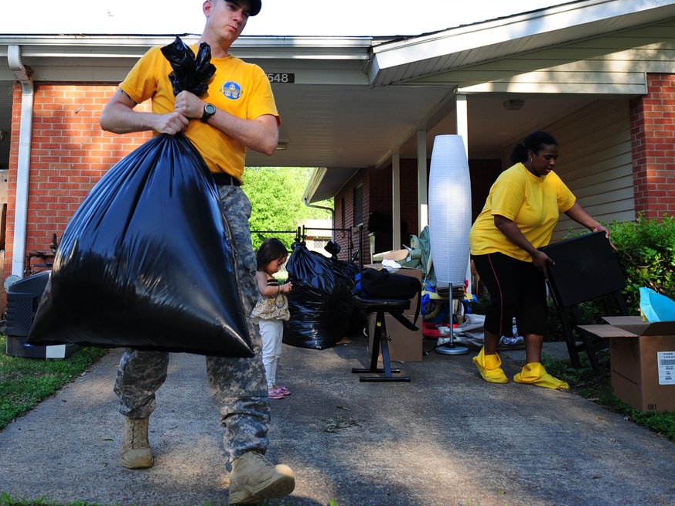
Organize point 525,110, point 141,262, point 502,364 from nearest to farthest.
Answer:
point 141,262, point 502,364, point 525,110

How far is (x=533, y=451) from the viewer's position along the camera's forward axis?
2.51 meters

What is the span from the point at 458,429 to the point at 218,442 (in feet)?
3.73

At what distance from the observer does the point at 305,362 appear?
4.60 meters

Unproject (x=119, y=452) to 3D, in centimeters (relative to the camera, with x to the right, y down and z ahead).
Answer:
(-90, 82, 243)

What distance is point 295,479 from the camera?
7.12 ft

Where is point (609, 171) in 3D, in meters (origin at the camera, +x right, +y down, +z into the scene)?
(3.27, -0.98, 6.99)

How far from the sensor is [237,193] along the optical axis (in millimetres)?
2043

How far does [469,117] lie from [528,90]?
2.05 meters

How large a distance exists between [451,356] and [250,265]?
335cm

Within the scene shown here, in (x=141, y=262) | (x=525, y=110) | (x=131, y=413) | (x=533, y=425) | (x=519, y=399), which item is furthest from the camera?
(x=525, y=110)

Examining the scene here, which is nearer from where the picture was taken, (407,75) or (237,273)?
(237,273)

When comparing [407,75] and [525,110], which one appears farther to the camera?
[525,110]

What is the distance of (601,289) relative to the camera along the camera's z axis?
3.82 meters

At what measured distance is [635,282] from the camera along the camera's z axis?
163 inches

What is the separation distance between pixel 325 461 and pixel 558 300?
2183 mm

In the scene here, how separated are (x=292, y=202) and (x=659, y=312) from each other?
39605 millimetres

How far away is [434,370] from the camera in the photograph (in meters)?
4.32

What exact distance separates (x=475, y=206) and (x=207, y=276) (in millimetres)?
10037

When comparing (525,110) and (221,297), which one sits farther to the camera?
(525,110)

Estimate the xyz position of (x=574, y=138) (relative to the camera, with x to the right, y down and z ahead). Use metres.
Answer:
(3.29, -1.59, 8.08)

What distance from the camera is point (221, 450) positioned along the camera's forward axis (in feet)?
8.11

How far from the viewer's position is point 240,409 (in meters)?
1.87
